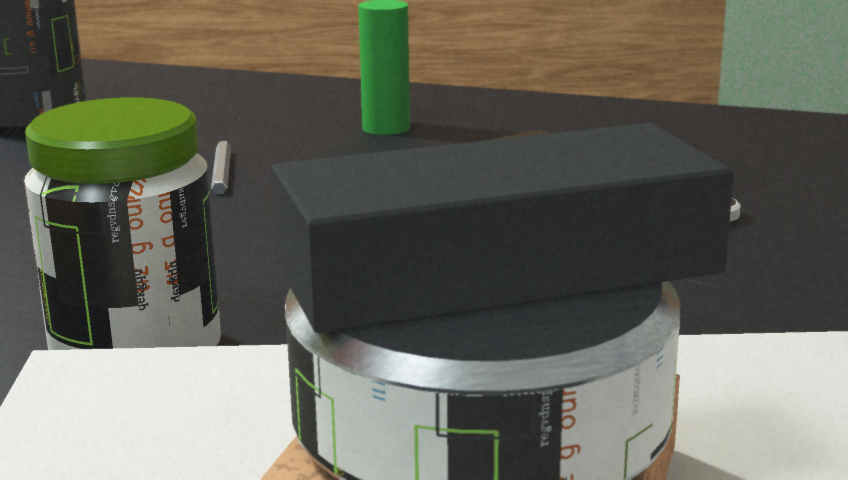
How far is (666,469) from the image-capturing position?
295mm

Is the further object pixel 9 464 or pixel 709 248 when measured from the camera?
pixel 9 464

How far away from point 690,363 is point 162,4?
2825 mm

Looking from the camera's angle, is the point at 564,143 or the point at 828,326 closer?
the point at 564,143

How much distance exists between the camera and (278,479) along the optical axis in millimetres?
259

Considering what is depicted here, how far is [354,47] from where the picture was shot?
309.7 centimetres

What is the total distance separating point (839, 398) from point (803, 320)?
172mm

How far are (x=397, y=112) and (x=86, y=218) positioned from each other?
0.336 meters

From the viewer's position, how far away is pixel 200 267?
0.451m

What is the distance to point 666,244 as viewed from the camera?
0.261 meters

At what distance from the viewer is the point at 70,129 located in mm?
430

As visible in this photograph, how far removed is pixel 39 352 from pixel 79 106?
12.6 centimetres

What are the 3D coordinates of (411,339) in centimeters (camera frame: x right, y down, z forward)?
(-0.2, 1.9, 24.1)

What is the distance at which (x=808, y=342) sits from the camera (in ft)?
1.189

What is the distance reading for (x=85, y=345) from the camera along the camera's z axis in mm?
442

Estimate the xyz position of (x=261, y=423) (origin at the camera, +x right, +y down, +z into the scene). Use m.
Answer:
(-0.042, 0.048, 0.323)
